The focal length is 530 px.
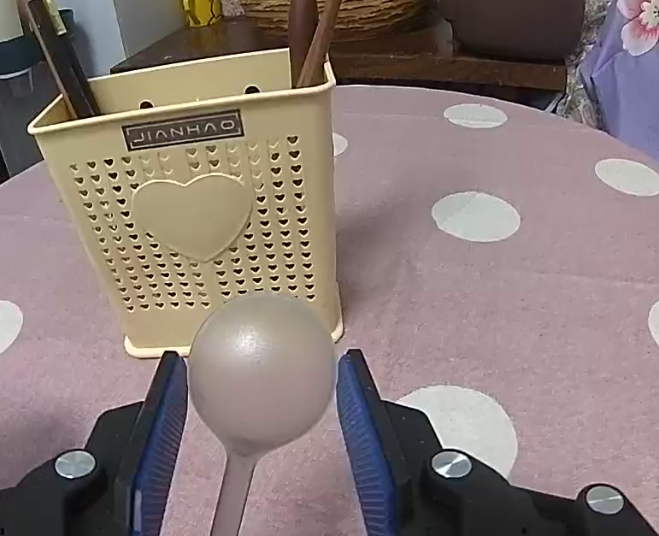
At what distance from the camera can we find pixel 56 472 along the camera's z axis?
2.80 inches

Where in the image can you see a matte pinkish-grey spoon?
(256, 390)

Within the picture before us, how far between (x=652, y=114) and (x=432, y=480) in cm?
75.7

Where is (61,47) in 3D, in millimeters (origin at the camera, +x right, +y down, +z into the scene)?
(-137, -115, 231)

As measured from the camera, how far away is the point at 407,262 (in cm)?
36.0

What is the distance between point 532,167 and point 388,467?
0.428 meters

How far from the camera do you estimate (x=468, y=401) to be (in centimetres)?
26.6

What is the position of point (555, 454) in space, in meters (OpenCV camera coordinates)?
(0.114, 0.093, 0.235)

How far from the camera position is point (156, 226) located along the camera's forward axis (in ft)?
0.799

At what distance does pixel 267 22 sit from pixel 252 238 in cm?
70.9

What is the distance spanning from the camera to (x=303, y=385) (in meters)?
0.125

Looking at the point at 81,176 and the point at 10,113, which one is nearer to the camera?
the point at 81,176

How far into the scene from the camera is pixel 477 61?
717mm

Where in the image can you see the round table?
[560,364]

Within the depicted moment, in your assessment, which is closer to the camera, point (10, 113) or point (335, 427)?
point (335, 427)

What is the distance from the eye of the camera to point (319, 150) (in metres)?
0.226

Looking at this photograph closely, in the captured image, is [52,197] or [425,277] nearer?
[425,277]

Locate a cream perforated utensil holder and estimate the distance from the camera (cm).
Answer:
(192,210), 23.9 cm

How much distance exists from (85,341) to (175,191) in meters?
0.149

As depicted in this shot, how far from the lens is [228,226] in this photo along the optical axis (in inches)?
9.71
